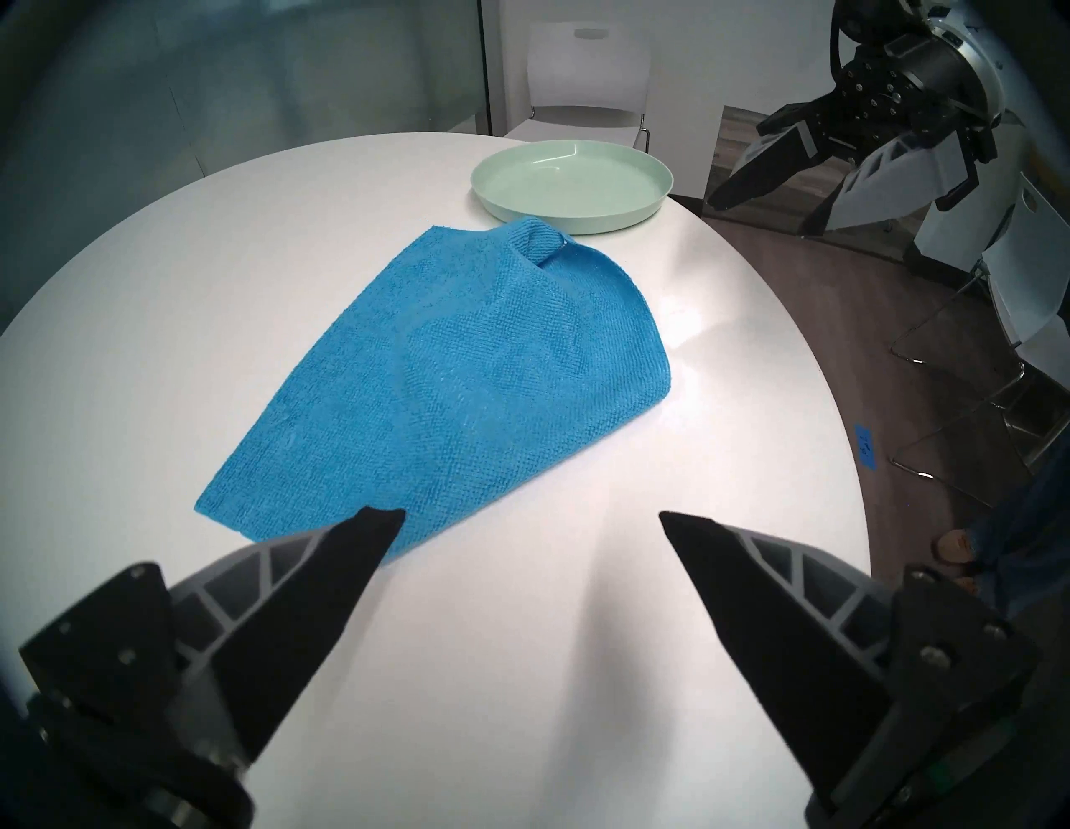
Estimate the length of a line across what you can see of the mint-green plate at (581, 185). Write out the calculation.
Actual span ≈ 18.1 cm
Edges: (472, 187), (671, 187)
Span in the image = 671 - 472 = 199 px
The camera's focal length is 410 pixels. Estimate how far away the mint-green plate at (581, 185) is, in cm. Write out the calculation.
Depth = focal length × actual span / span in the image = 410 × 18.1 / 199 = 37.3 cm
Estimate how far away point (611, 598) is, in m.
0.156
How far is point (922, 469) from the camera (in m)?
0.996
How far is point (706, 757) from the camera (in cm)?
11.9
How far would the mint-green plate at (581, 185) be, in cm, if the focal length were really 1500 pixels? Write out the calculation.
Depth = focal length × actual span / span in the image = 1500 × 18.1 / 199 = 136.4 cm
